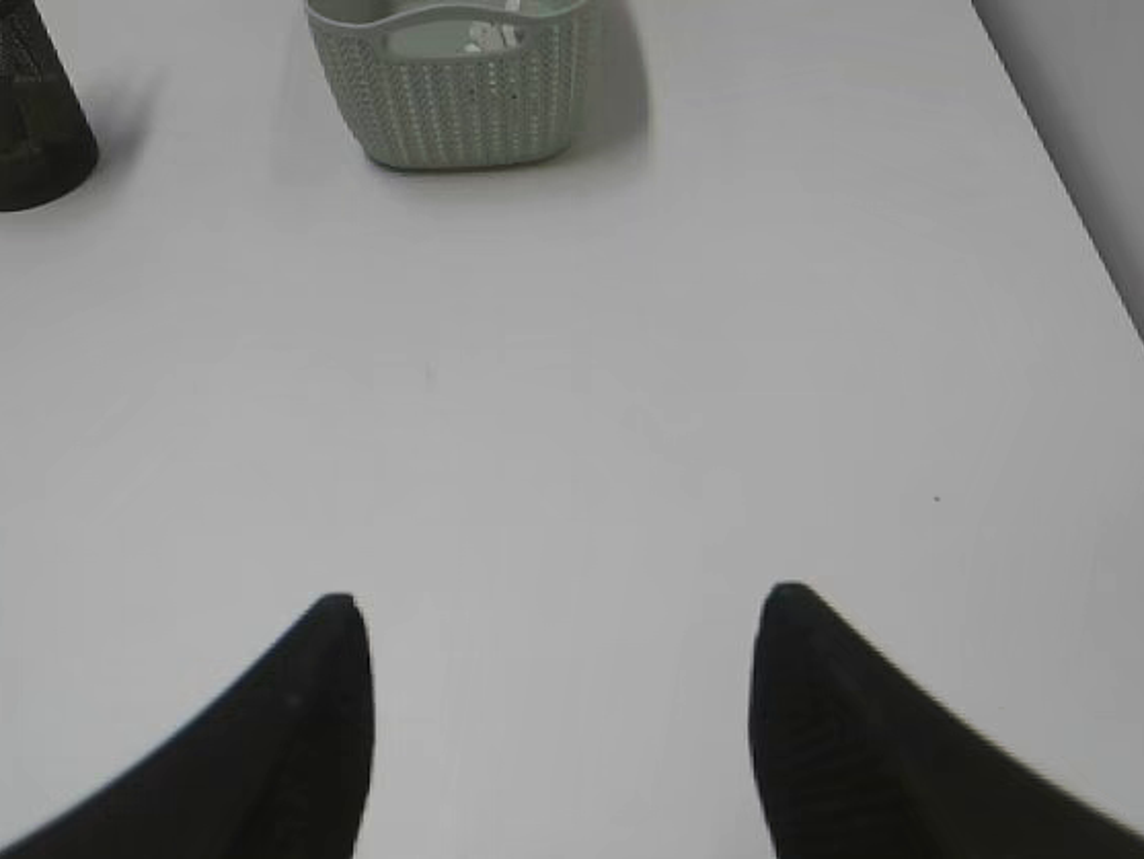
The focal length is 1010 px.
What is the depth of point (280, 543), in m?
0.40
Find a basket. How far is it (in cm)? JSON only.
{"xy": [461, 95], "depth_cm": 49.4}
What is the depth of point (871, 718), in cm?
8.8
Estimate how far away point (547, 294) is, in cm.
48.2
